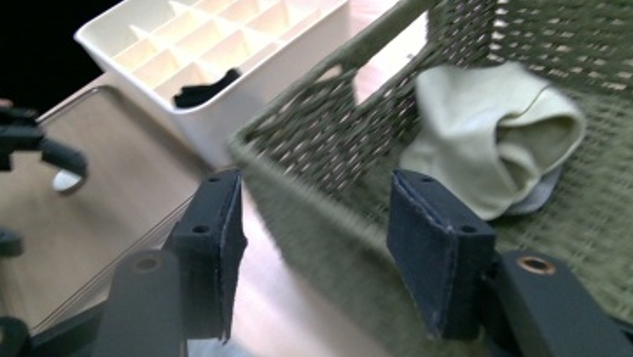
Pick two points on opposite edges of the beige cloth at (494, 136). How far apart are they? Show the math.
Real size ≈ 9.4 cm
Edge pixels: (416, 86), (549, 171)
Apparent size = sqrt((549 - 416)^2 + (171 - 86)^2) = 158 px
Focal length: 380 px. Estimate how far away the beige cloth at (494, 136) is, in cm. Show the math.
Depth = focal length * real size / apparent size = 380 * 9.4 / 158 = 22.6 cm
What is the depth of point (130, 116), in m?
0.439
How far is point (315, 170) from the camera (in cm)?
24.1
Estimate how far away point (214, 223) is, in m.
0.073
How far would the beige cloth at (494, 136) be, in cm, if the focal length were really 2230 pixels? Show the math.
Depth = focal length * real size / apparent size = 2230 * 9.4 / 158 = 132.7 cm
